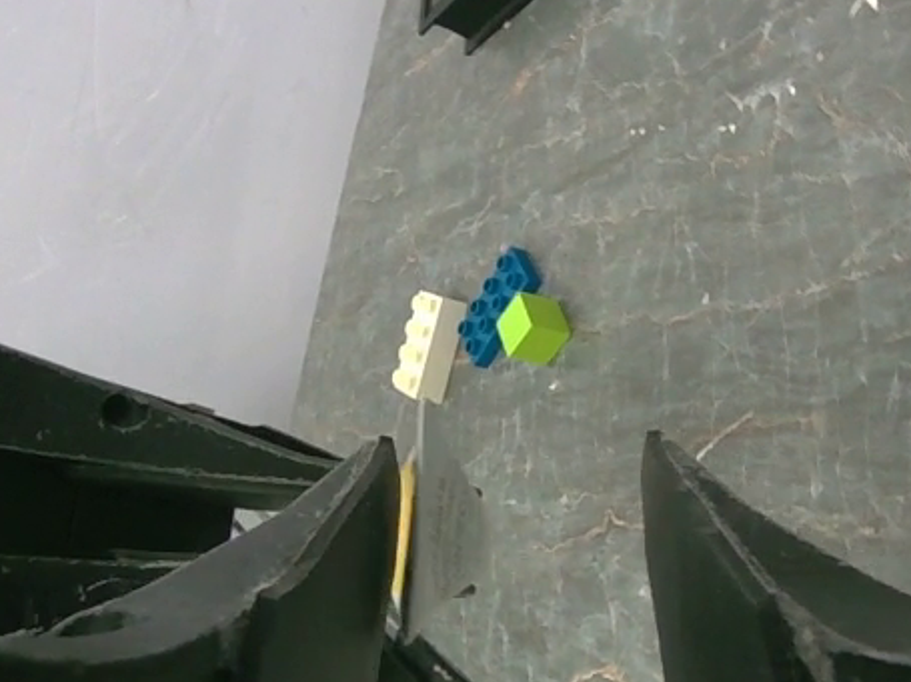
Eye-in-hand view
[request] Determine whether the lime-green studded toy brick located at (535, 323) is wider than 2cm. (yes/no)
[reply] Yes.
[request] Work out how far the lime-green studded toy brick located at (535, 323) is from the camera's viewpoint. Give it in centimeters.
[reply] 42.5cm.
